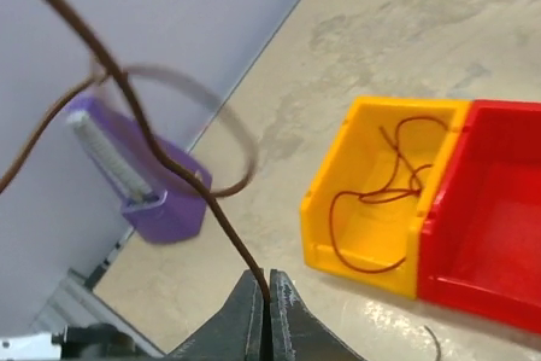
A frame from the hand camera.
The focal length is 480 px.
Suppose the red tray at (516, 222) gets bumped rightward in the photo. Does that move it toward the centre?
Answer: No.
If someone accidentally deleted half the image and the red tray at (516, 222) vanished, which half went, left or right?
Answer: Right.
